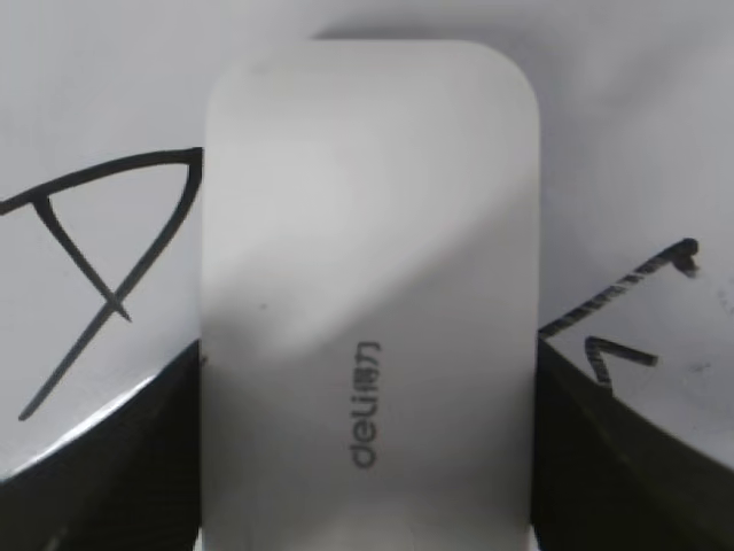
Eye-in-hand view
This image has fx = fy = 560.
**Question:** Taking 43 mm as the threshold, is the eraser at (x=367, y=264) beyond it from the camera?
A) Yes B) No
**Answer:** A

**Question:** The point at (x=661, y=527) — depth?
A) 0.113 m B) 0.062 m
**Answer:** B

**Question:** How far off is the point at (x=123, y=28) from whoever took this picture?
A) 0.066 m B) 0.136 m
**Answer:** B

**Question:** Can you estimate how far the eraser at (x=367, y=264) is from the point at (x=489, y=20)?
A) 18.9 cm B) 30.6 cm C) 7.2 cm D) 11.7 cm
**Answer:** C

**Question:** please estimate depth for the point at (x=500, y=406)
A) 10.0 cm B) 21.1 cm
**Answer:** A

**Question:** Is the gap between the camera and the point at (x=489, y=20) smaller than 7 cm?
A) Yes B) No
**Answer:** B

